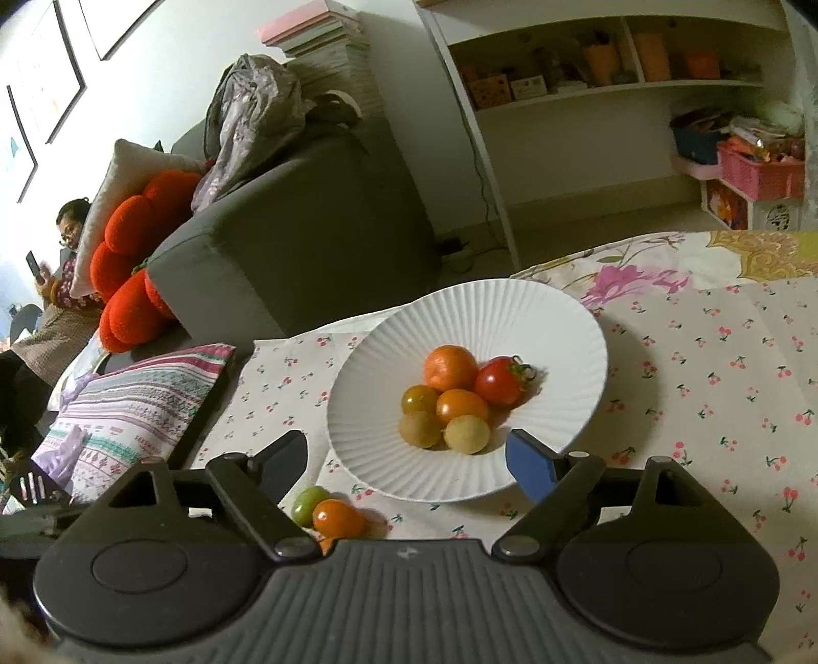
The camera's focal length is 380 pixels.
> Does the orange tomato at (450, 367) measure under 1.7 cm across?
no
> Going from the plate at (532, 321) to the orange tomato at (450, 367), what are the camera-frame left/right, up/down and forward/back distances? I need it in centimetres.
left: 7.0 cm, down: 3.6 cm, back: 2.1 cm
